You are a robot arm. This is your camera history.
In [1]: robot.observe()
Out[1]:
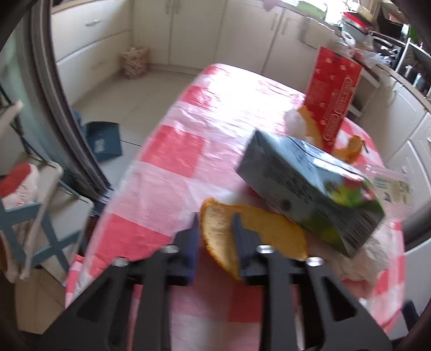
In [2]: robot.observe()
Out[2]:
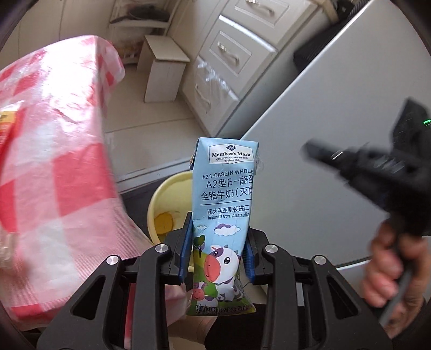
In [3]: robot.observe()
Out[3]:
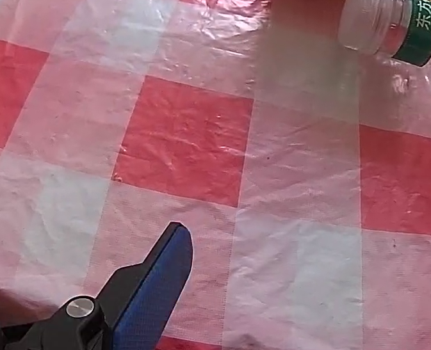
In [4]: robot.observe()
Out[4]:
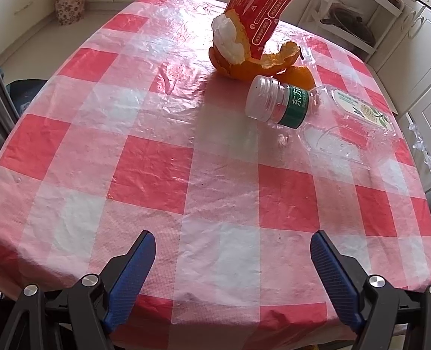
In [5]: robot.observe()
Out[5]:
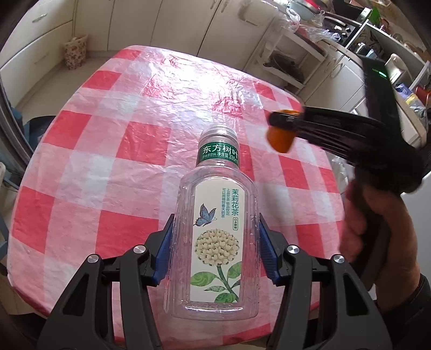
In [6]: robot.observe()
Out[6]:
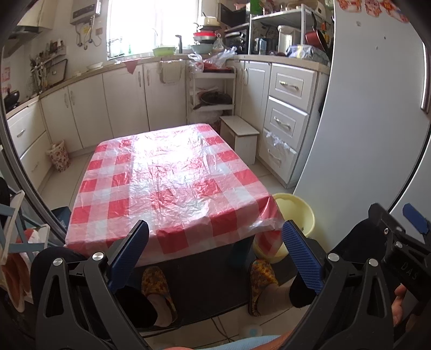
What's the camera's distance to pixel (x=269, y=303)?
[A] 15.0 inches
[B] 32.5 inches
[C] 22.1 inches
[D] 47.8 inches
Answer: [A] 15.0 inches
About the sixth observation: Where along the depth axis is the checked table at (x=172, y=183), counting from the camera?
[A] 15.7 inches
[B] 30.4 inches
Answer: [A] 15.7 inches
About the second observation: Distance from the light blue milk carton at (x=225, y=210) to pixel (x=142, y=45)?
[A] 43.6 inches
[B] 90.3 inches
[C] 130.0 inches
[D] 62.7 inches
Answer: [A] 43.6 inches
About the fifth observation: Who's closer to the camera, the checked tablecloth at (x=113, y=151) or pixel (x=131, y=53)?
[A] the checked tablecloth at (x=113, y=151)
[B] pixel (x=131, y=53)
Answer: [A] the checked tablecloth at (x=113, y=151)
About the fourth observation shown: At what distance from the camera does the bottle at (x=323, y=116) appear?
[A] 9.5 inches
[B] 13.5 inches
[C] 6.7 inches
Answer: [C] 6.7 inches
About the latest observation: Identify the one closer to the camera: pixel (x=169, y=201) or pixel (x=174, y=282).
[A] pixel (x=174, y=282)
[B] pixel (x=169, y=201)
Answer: [B] pixel (x=169, y=201)
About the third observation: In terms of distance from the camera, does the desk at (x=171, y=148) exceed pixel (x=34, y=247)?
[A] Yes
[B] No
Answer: [A] Yes
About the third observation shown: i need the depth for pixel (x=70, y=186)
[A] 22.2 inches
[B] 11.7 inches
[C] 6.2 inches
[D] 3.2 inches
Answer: [C] 6.2 inches
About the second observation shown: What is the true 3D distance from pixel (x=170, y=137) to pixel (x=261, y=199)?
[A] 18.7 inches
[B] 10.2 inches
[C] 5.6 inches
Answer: [A] 18.7 inches
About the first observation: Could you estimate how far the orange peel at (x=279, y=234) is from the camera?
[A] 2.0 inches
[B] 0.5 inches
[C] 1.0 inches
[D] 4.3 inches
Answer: [D] 4.3 inches
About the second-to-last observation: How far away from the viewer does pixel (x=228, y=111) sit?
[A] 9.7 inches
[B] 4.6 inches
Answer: [A] 9.7 inches
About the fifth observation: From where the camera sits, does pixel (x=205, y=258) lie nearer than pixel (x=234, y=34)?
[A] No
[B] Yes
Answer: [B] Yes
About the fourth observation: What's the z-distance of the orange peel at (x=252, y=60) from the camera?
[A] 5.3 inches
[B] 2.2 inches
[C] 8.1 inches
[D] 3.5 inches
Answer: [C] 8.1 inches
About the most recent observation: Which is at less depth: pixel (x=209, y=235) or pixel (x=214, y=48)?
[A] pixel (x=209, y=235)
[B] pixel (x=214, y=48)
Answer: [A] pixel (x=209, y=235)
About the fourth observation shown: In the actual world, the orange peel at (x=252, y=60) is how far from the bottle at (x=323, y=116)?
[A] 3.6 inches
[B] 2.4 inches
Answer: [A] 3.6 inches
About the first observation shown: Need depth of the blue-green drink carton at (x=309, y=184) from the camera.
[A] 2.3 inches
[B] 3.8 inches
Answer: [B] 3.8 inches
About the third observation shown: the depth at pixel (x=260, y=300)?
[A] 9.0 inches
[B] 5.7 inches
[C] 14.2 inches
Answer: [B] 5.7 inches
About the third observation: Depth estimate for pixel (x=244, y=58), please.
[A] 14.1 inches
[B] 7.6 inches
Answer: [B] 7.6 inches
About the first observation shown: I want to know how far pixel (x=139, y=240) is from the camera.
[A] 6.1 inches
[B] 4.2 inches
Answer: [B] 4.2 inches
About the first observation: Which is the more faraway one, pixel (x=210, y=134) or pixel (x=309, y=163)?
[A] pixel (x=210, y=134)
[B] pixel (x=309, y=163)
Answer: [A] pixel (x=210, y=134)
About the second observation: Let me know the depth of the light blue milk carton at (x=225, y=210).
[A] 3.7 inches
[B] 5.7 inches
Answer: [A] 3.7 inches
